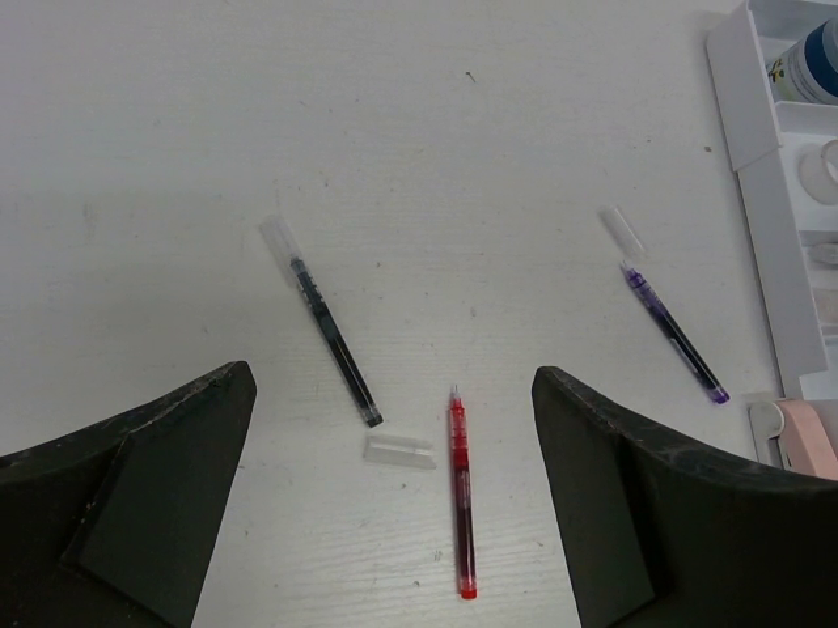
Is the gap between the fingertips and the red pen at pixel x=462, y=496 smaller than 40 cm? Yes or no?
yes
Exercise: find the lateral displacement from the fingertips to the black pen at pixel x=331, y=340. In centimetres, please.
left: 4.2
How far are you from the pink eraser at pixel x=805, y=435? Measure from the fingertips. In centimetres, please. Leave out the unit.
33.6
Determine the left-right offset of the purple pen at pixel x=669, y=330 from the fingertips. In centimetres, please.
right: 19.1
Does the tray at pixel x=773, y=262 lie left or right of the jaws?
right
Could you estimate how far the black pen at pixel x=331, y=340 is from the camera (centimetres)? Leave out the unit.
31.1
